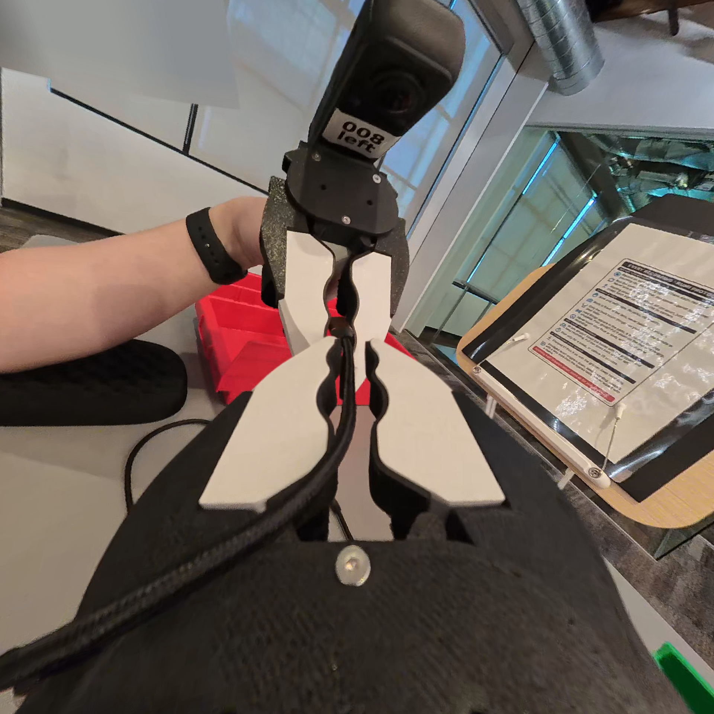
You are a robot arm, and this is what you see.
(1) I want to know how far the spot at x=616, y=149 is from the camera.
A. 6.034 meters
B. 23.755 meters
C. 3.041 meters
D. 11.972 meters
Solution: C
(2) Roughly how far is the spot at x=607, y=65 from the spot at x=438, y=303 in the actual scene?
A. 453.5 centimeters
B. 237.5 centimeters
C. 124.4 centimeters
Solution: B
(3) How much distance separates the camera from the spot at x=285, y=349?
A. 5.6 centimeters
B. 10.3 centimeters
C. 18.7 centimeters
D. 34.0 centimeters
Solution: D
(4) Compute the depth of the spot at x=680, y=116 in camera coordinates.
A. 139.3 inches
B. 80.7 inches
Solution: B
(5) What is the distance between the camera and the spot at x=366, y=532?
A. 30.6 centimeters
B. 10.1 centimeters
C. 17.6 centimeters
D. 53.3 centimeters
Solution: A
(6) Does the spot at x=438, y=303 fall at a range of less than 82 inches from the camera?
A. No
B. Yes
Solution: A
